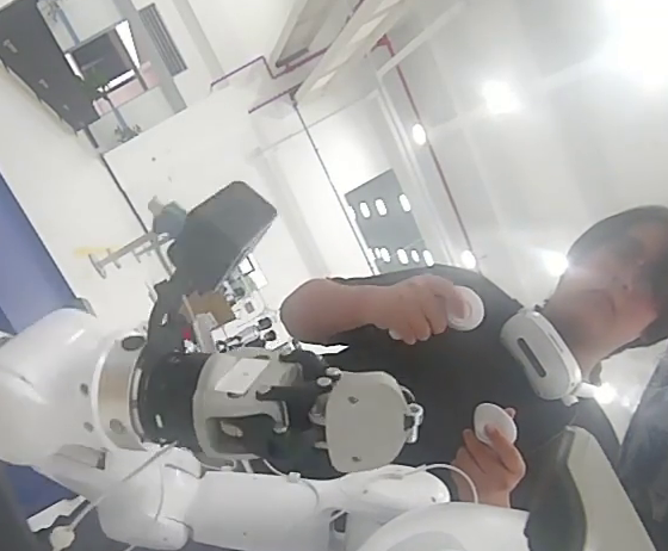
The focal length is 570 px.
How far is point (48, 13) from me, looking through this camera (feet)? Just the number.
Answer: 18.6
Find the distance between point (239, 143) and the camera. Report lengths in feet. Just the number.
Answer: 22.6
Point (292, 434) closer than 0.5 feet to the lens? Reply YES or NO.
Answer: NO
Can you measure point (319, 14) to point (48, 13) (feet)? Just the number.
Answer: 9.5
How far is point (367, 113) from me, looking through this camera (feet)? Just the number.
Answer: 24.2
